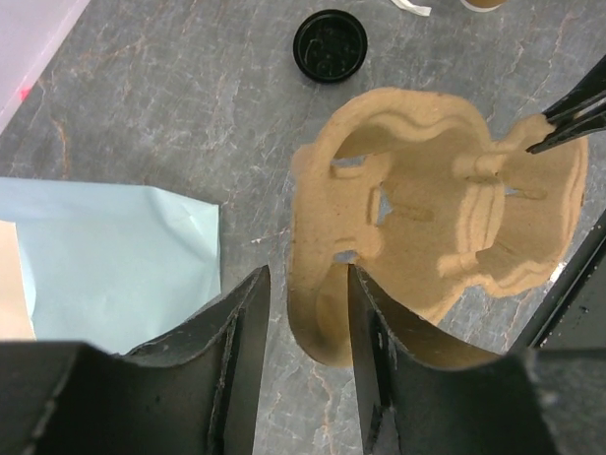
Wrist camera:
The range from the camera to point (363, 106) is 11.9 centimetres.
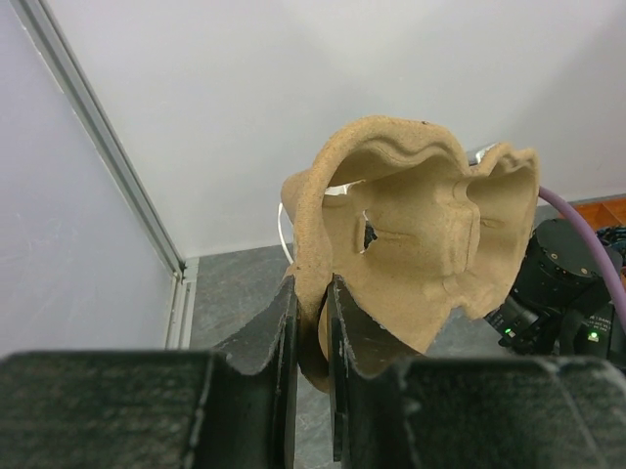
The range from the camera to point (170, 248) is 84.5 centimetres.
